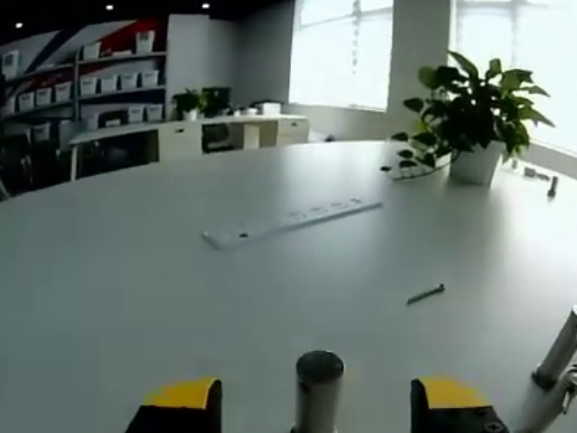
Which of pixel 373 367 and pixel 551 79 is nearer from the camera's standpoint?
pixel 373 367

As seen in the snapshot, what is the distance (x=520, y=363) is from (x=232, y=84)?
595.5cm

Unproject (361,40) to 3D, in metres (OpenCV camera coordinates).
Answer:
(0.791, -2.034, 3.081)

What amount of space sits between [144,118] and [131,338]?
529.0 centimetres

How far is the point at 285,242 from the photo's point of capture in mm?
367

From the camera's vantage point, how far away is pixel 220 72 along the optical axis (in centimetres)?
517.5

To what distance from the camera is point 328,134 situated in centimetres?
370.4

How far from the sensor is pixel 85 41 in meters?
3.879

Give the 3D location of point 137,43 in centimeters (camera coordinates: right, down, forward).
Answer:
(-252.1, -290.9, 413.6)

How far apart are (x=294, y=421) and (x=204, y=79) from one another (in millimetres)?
5745

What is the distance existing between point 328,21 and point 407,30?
4.467 ft

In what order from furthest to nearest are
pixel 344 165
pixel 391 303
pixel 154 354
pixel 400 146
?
pixel 400 146 → pixel 344 165 → pixel 391 303 → pixel 154 354

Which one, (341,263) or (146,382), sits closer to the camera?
(146,382)

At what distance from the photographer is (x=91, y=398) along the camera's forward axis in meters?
0.147

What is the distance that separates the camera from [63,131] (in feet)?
12.362

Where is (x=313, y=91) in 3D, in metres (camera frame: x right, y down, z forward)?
(0.307, -1.658, 3.882)

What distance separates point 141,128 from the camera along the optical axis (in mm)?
2718

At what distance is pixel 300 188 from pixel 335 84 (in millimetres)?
3393

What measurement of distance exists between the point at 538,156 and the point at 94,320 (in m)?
2.618

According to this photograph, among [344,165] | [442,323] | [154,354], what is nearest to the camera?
[154,354]

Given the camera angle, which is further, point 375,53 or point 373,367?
point 375,53

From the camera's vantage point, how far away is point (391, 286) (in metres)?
0.281

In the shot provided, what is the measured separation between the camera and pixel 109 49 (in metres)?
4.141
